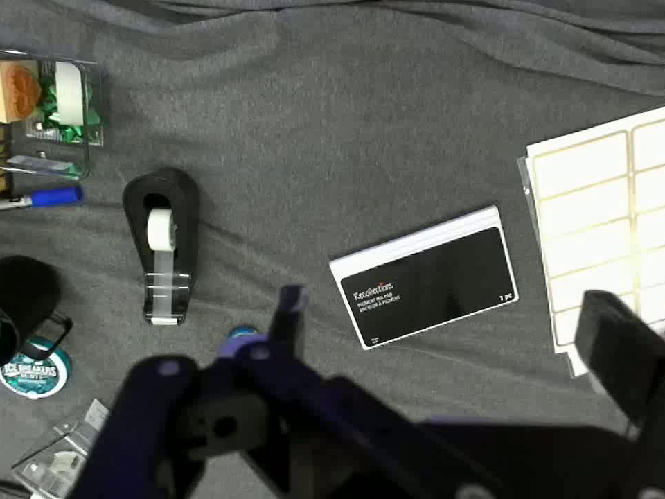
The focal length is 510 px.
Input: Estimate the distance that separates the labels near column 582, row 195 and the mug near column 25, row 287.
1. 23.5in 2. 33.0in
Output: 1.
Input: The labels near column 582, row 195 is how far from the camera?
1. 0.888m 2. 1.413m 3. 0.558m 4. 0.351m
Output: 3.
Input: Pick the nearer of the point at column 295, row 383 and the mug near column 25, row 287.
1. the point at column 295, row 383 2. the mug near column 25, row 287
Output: 1.
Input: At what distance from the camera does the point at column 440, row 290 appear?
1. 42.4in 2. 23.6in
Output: 2.
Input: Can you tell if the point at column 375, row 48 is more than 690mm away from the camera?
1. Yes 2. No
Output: 2.
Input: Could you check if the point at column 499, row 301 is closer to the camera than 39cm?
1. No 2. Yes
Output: 1.
